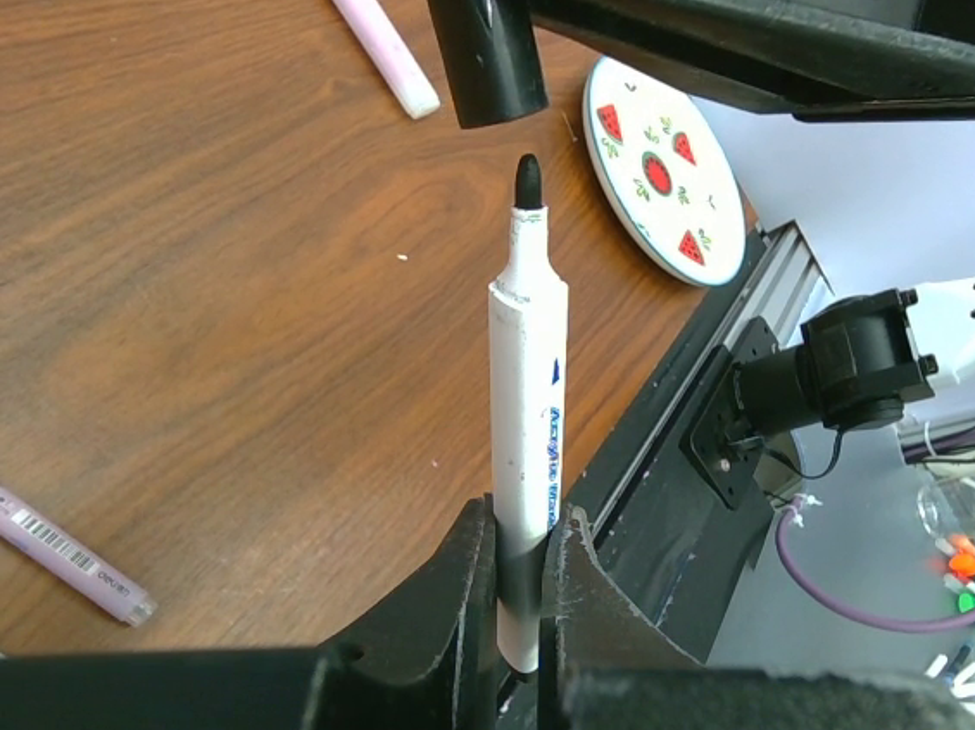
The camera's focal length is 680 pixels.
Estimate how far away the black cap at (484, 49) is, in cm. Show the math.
True size ≈ 1.2 cm
Edges: (443, 60), (534, 37)
Size in the image = √((534 - 443)² + (60 - 37)²) = 94 px
Depth = focal length × true size / size in the image = 680 × 1.2 / 94 = 8.7 cm
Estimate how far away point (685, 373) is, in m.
0.52
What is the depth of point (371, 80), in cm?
37.4
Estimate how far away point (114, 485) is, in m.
0.24
